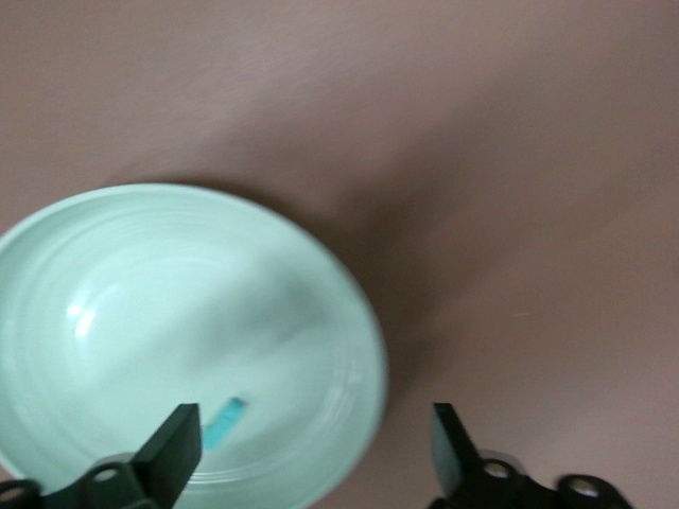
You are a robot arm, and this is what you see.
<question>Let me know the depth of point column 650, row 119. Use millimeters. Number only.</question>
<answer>201</answer>
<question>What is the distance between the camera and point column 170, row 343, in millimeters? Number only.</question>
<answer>211</answer>
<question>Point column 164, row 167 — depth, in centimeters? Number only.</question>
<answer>18.9</answer>
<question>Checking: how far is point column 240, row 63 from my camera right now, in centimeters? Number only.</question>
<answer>17.8</answer>
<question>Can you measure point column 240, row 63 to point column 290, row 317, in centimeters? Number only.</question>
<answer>12.1</answer>
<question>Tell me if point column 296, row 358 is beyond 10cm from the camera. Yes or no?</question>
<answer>yes</answer>
